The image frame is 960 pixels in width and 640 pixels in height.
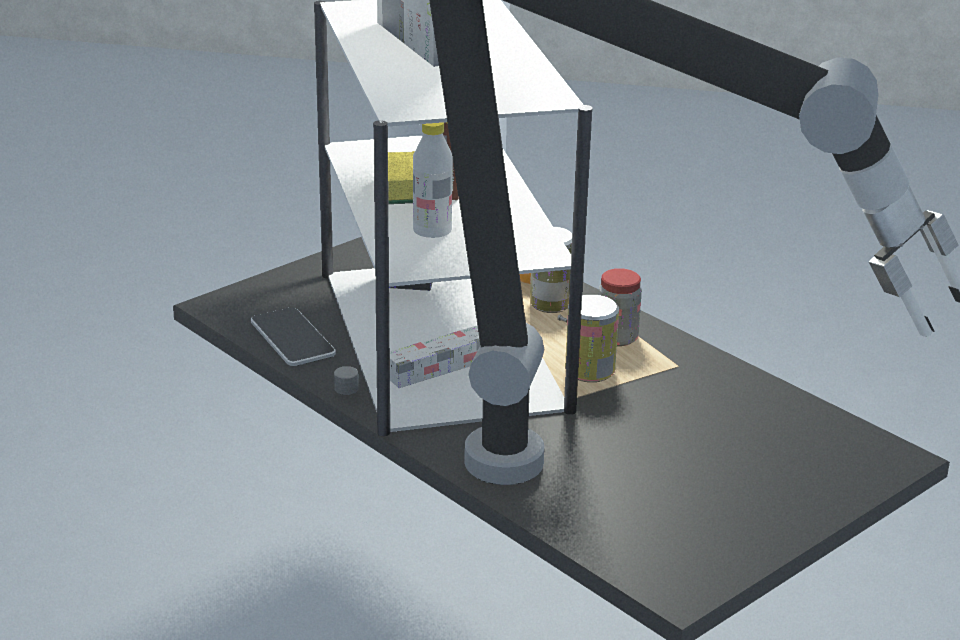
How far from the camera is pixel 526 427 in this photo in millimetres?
2249

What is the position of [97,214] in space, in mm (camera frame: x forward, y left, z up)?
(4709, 1059, 292)

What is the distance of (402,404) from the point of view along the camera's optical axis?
2.409m

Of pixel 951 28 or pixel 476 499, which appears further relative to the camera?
pixel 951 28

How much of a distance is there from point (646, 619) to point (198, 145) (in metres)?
3.403

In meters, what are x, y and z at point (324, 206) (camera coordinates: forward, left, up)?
(2.694, 0.246, 0.180)

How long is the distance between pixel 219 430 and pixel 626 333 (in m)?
1.448

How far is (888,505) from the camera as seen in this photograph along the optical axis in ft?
7.350

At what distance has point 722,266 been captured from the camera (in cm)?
449.7

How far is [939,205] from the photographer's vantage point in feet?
15.945

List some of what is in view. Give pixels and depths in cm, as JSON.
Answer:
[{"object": "box", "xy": [433, 357], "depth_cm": 245.8}, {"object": "cylinder", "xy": [346, 380], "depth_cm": 242.9}]

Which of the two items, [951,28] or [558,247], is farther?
[951,28]

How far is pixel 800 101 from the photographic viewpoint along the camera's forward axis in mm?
1875

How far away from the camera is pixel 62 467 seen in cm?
361.3

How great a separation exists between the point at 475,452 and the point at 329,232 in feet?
1.997

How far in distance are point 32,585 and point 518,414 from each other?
1.429 metres

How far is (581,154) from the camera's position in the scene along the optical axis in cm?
221.2

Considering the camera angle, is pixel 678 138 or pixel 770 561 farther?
pixel 678 138
